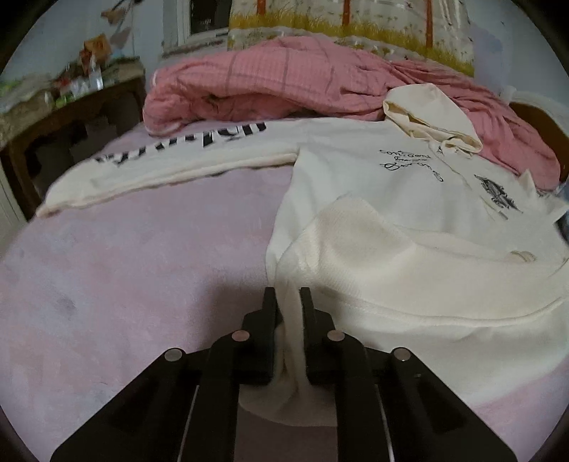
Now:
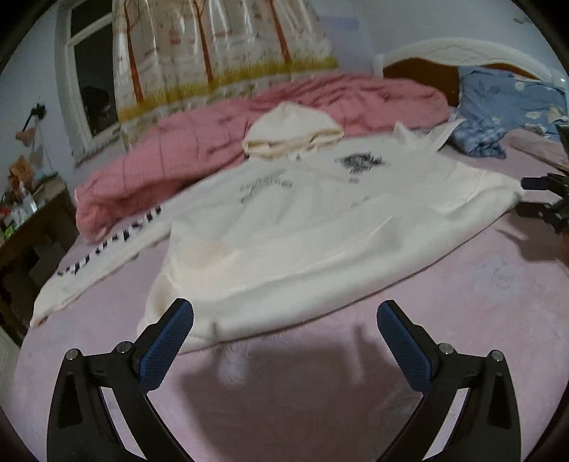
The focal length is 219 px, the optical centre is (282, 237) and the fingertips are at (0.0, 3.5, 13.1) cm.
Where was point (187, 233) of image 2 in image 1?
[324, 176]
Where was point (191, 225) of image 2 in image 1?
[329, 168]
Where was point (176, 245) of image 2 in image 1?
[308, 189]
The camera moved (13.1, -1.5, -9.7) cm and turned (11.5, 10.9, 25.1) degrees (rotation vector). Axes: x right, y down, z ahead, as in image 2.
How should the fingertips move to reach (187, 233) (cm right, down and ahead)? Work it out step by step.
Match in image 1: (324, 176)
Lens distortion: too large to triangulate
Depth ≈ 32.0 cm
Right of the camera ≈ -14.8 cm
Down from the camera ≈ -0.6 cm
Offset = (right, down, depth) - fingertips = (-14.8, -0.6, 32.0) - (0.0, 3.5, 13.1) = (-14.8, -4.1, 18.9) cm
Would closing now pinch that exact spot? no
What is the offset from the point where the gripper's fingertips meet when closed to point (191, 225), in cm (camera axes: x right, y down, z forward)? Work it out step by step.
Match in image 1: (329, 168)
Lens distortion: too large to triangulate
Depth ≈ 33.5 cm
Right of the camera ≈ -14.8 cm
Down from the camera ≈ -1.8 cm
Offset = (right, down, depth) - fingertips = (-14.8, -1.8, 33.5) - (0.0, 3.5, 13.1) = (-14.8, -5.3, 20.4) cm
Would closing now pinch that exact spot? no
